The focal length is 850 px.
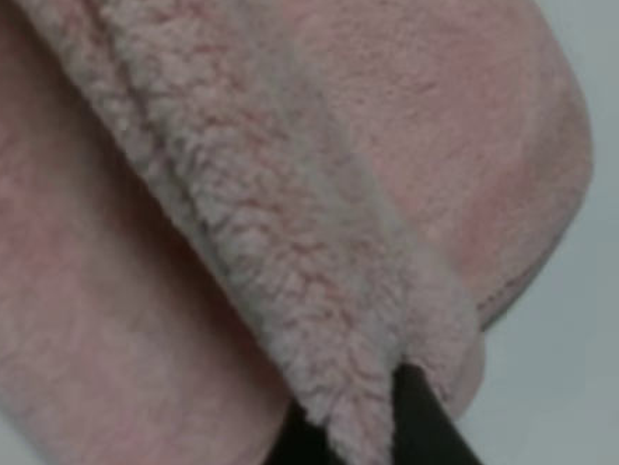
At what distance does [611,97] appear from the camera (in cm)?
22.1

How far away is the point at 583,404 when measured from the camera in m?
0.220

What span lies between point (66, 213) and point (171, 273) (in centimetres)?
2.4

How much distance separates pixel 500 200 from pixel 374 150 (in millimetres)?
31

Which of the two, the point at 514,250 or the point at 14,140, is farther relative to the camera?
the point at 514,250

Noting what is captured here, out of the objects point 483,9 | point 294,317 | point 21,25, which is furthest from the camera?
point 483,9

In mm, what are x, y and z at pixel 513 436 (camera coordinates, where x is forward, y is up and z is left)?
(217, -52, -52)

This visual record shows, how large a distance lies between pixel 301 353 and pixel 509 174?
10.7cm

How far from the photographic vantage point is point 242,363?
17.4 cm

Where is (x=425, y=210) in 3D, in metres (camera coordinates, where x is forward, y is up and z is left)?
(0.183, 0.005, -0.025)

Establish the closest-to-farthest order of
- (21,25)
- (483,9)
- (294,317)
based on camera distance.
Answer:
(294,317) < (21,25) < (483,9)

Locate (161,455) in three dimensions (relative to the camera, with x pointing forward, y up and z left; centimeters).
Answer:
(17.2, -4.4, 2.9)

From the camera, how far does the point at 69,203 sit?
17.2cm

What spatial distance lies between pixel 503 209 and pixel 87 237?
0.295ft

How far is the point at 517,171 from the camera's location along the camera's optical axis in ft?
0.628

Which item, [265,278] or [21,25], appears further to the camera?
[21,25]

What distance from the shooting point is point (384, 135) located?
0.185 m

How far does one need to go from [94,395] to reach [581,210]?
0.422ft

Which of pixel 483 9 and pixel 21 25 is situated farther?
pixel 483 9

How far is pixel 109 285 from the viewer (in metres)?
0.172

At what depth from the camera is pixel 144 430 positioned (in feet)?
0.564

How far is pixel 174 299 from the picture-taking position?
0.565ft

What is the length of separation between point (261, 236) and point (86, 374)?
84 millimetres
